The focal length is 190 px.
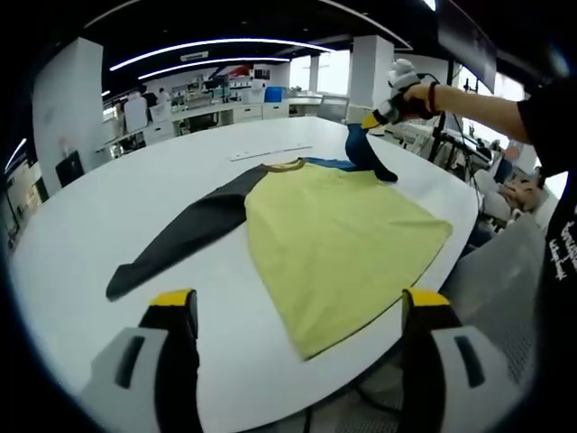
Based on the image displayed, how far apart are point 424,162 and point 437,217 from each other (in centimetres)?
42.7

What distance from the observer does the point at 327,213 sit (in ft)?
1.134

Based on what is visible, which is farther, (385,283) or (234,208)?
(234,208)

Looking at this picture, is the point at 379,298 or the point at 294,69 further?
the point at 294,69

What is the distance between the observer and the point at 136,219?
309 millimetres

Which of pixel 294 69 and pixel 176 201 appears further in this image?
pixel 294 69

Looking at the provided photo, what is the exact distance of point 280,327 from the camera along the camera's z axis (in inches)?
7.14

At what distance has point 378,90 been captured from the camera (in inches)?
137.99

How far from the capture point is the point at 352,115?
333.8 cm

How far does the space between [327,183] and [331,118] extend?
8.437ft

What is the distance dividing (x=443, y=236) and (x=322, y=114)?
9.078ft

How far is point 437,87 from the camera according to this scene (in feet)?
0.734

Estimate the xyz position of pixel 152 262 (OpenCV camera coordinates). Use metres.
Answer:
(-0.224, 0.078, 0.226)

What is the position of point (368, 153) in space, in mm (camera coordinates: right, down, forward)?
(180, -148, 442)

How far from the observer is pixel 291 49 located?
15.990ft

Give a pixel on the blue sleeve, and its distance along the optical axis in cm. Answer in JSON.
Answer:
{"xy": [365, 149], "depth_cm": 43.3}

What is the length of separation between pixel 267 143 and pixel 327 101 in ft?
7.892

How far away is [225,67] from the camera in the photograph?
4884mm
